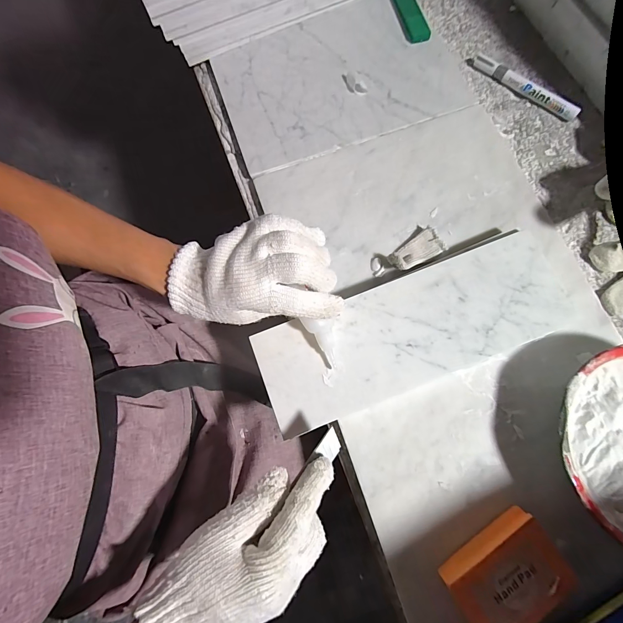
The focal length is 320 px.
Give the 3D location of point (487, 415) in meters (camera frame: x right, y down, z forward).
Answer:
(0.174, 0.102, 0.320)

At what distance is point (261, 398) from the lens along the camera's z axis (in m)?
0.405

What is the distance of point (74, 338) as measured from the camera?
202 millimetres

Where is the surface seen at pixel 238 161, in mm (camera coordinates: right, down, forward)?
(-93, -192, 415)

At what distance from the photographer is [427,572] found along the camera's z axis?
289 millimetres

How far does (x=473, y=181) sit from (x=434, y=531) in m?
0.372

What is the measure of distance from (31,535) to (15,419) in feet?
0.196

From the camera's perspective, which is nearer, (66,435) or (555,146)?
(66,435)

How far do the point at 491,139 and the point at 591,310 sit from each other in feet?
0.756

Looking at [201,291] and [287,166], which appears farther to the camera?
[287,166]

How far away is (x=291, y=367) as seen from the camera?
30.8 centimetres

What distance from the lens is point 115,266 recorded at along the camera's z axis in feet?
0.932

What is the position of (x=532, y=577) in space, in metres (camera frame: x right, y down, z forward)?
(0.178, 0.215, 0.261)

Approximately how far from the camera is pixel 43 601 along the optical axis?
17.2 cm

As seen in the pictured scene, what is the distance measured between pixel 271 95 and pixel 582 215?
406 millimetres

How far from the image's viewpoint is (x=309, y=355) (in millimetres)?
310

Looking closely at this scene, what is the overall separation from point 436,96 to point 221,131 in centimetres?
28.0

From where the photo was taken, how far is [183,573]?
214 mm

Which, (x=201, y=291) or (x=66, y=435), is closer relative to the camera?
(x=66, y=435)

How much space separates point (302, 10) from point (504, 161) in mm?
334

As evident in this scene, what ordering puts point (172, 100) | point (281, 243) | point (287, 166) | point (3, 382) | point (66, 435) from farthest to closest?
point (172, 100)
point (287, 166)
point (281, 243)
point (66, 435)
point (3, 382)

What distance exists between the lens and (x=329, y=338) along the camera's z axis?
0.974 feet

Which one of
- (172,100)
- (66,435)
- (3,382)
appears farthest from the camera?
(172,100)
